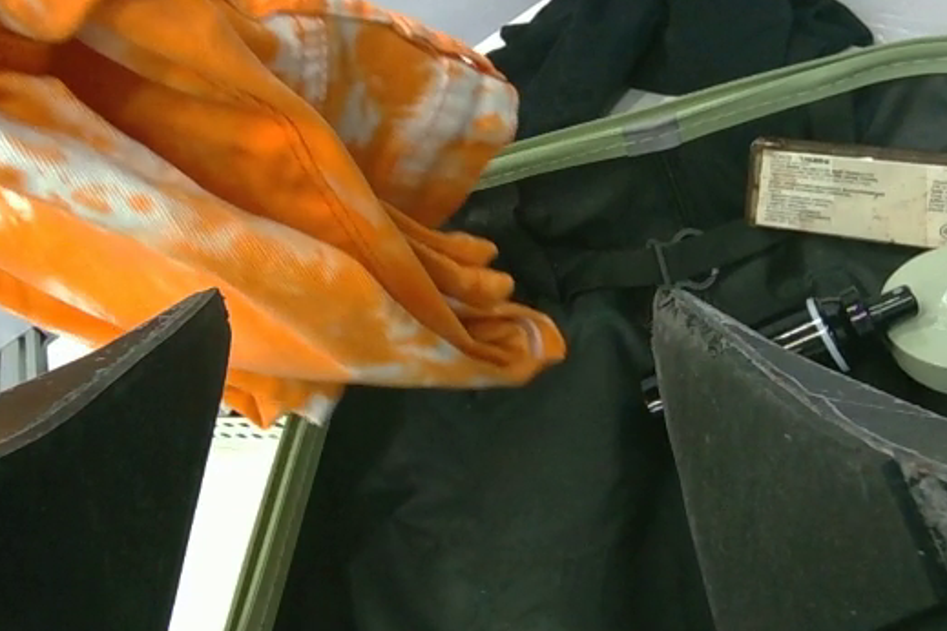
If this photo were flipped top-to-bottom, on which side would the orange-and-white cloth near 179,126 appear, left or right?
A. right
B. left
-> B
If you stood in front of the camera, facing it, which way, right or left, would you turn your head to look straight at the tag near 867,194?
A. left
B. right
-> A
